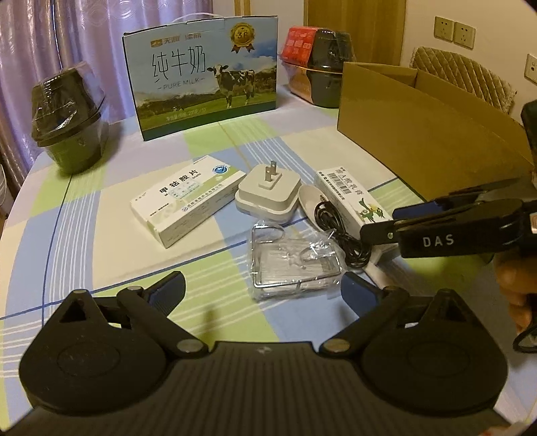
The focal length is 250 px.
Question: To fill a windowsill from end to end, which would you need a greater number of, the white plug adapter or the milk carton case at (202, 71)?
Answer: the white plug adapter

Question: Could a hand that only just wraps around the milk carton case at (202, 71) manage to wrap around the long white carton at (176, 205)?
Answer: yes

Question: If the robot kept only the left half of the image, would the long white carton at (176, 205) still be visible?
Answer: yes

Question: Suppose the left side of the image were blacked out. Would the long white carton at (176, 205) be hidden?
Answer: yes

